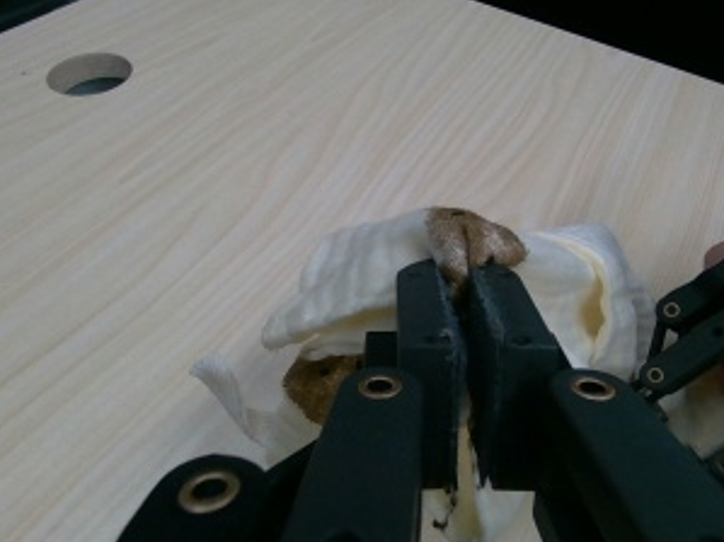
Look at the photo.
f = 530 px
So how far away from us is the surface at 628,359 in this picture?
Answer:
~16.2cm
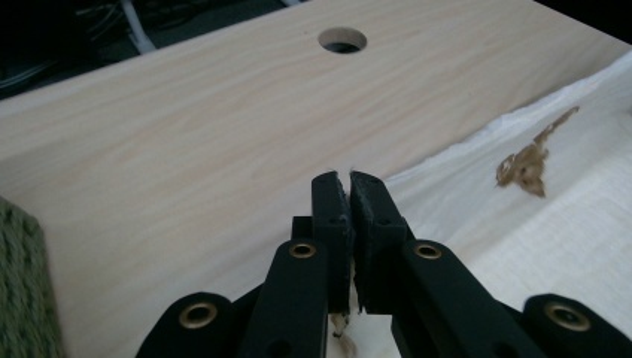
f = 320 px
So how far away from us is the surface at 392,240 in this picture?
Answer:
~7.7cm
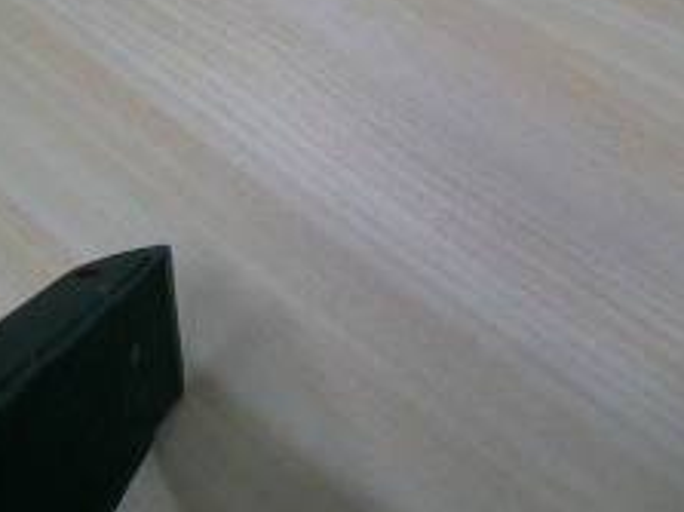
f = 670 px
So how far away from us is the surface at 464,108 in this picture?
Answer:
~11.6cm
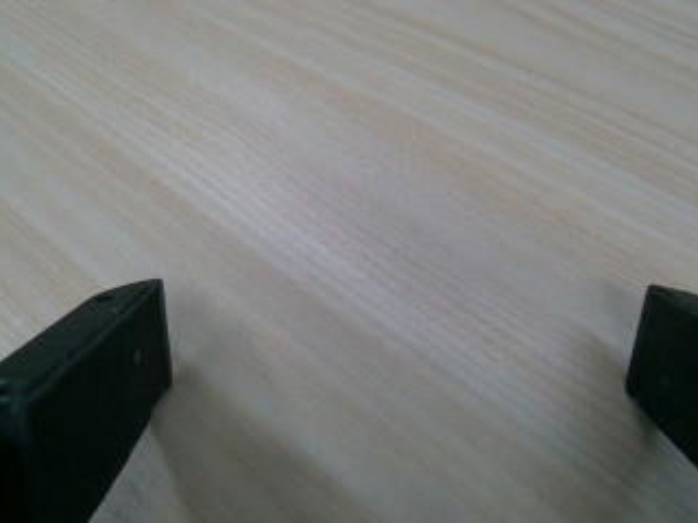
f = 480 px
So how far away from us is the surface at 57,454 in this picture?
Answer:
~5.3cm
